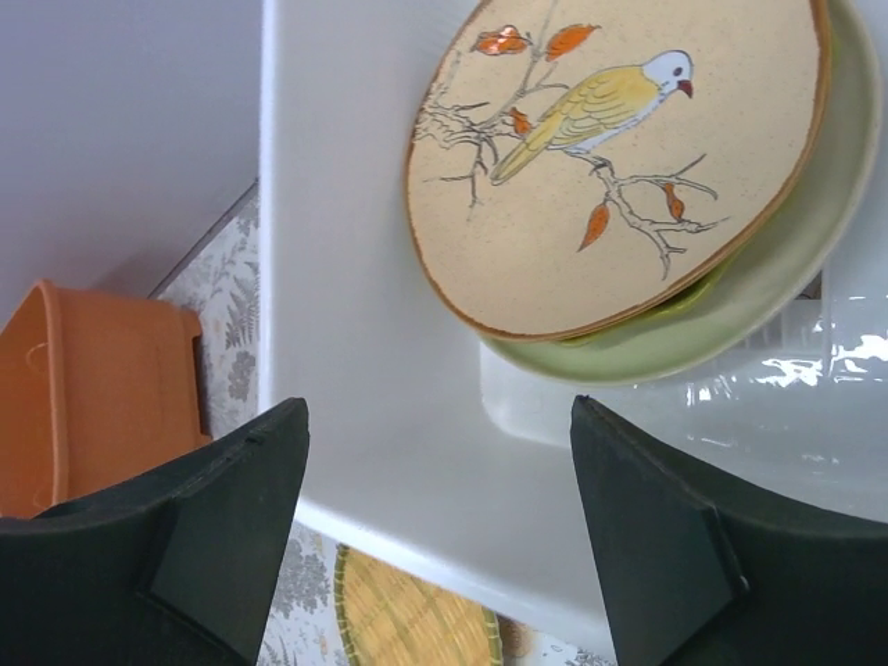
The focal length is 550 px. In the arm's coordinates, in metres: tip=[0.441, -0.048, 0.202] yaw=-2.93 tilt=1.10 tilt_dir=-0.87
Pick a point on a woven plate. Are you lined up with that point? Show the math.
Woven plate: pixel (398, 620)
Spot straight below the gripper: (687, 383)
Offset right in the image ≈ -0.223 m
Offset up in the image ≈ -0.196 m
Image right, in the arm's axes = (cos(yaw), sin(yaw)) = (cos(-2.93), sin(-2.93)) = (-0.978, -0.210)
Image up, in the arm's axes = (-sin(yaw), cos(yaw)) = (0.210, -0.978)
Move = offset right × image right + offset up × image up = -0.223 × (-0.978, -0.210) + (-0.196) × (0.210, -0.978) = (0.177, 0.239) m
Target = tip + move = (0.441, -0.048) + (0.177, 0.239) = (0.618, 0.191) m
Distance to move = √(0.177² + 0.239²) = 0.297 m
Lined up (within 0.02 m)? 0.297 ≥ 0.02, so no
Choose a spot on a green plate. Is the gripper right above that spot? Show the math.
Green plate: pixel (663, 340)
Spot straight below the gripper: (687, 383)
Offset right in the image ≈ 0.017 m, after correcting for the viewing angle (in raw pixels, the point is left of the landing spot)
Offset up in the image ≈ 0.021 m
Image right, in the arm's axes = (cos(yaw), sin(yaw)) = (cos(-2.93), sin(-2.93)) = (-0.978, -0.210)
Image up, in the arm's axes = (-sin(yaw), cos(yaw)) = (0.210, -0.978)
Move = offset right × image right + offset up × image up = 0.017 × (-0.978, -0.210) + 0.021 × (0.210, -0.978) = (-0.012, -0.024) m
Target = tip + move = (0.441, -0.048) + (-0.012, -0.024) = (0.429, -0.072) m
Distance to move = √((-0.012)² + (-0.024)²) = 0.027 m
Lined up (within 0.02 m)? 0.027 ≥ 0.02, so no
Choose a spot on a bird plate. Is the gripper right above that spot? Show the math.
Bird plate: pixel (605, 144)
Spot straight below the gripper: (687, 383)
Offset right in the image ≈ -0.007 m
Offset up in the image ≈ 0.108 m
Image right, in the arm's axes = (cos(yaw), sin(yaw)) = (cos(-2.93), sin(-2.93)) = (-0.978, -0.210)
Image up, in the arm's axes = (-sin(yaw), cos(yaw)) = (0.210, -0.978)
Move = offset right × image right + offset up × image up = -0.007 × (-0.978, -0.210) + 0.108 × (0.210, -0.978) = (0.030, -0.104) m
Target = tip + move = (0.441, -0.048) + (0.030, -0.104) = (0.471, -0.152) m
Distance to move = √(0.030² + (-0.104)²) = 0.108 m
Lined up (within 0.02 m)? 0.108 ≥ 0.02, so no
